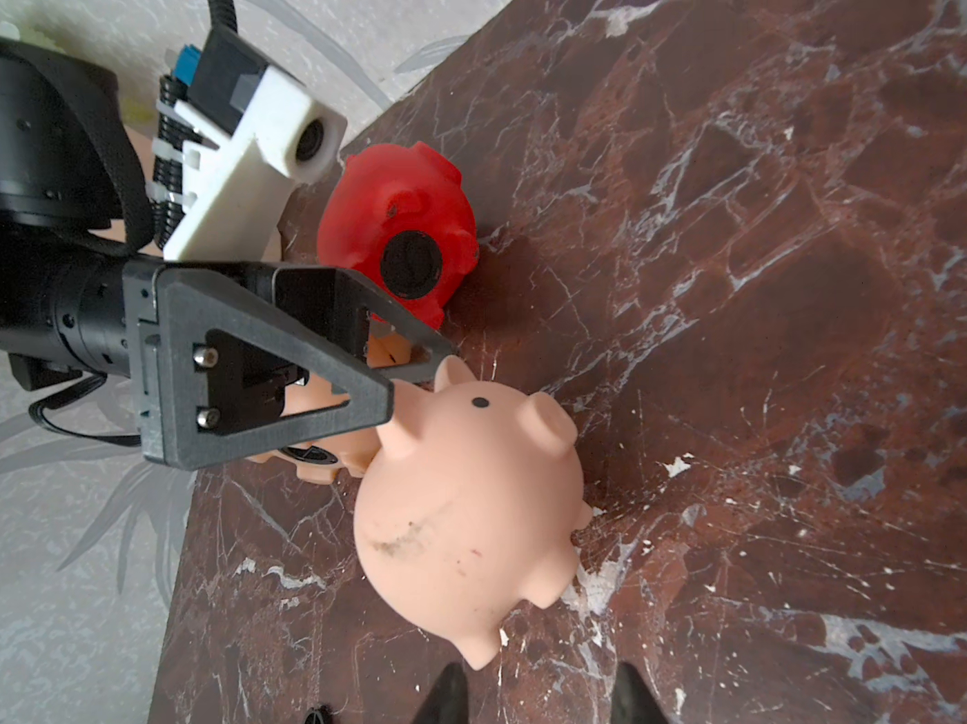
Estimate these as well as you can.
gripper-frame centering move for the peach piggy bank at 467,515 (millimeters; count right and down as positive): [-27, 25]
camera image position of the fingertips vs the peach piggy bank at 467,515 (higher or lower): lower
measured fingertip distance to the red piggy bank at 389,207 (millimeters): 273
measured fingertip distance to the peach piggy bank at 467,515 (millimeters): 91
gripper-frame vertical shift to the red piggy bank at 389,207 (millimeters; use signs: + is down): -67
